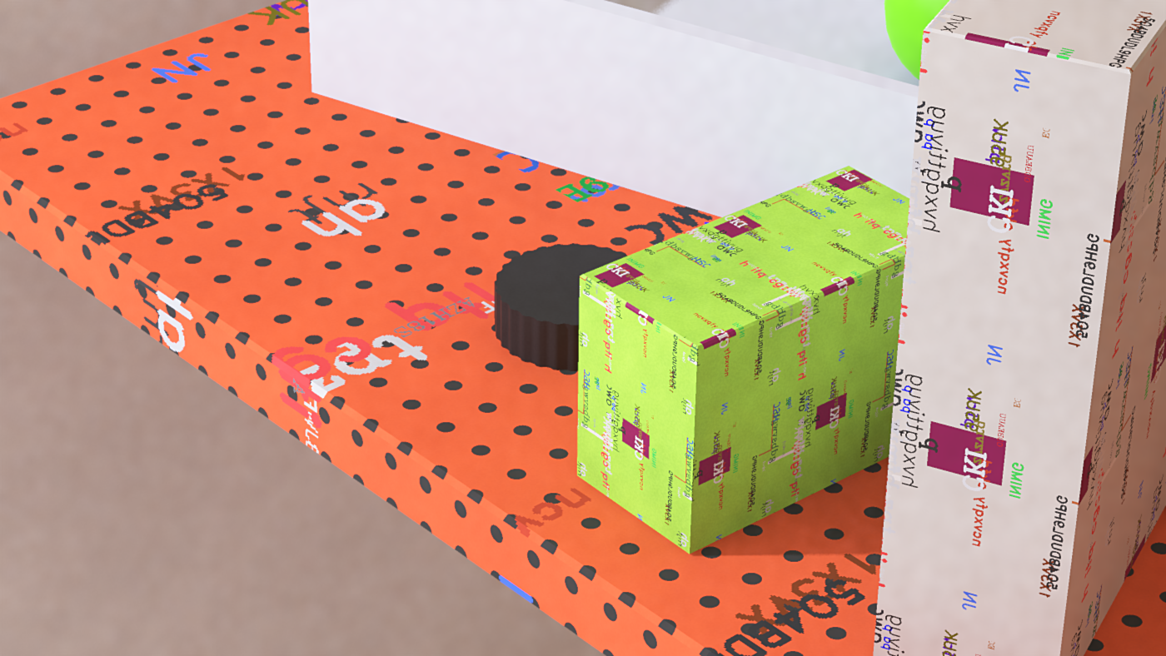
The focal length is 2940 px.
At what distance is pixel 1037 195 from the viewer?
81.5cm

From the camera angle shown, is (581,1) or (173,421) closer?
(581,1)

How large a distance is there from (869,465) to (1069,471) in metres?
0.16

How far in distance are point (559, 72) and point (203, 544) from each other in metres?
0.51

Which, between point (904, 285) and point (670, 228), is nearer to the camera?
point (904, 285)

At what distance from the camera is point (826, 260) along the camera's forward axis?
971 mm

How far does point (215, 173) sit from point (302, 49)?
0.12m

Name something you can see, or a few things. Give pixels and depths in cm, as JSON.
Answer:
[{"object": "box", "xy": [744, 359], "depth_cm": 94.2}]

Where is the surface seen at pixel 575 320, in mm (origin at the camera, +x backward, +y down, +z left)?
(-1054, -3, 3)

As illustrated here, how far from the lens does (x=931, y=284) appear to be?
0.84 metres

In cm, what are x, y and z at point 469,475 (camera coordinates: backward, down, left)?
(-100.4, 5.1, 3.9)

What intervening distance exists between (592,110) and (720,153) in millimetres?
59

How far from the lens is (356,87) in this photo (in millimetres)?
1233

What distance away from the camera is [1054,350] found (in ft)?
2.74

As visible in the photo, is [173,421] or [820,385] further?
[173,421]

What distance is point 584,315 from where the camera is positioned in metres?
0.97

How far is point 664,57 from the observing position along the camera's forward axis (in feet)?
3.74

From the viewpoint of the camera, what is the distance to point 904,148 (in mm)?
1098
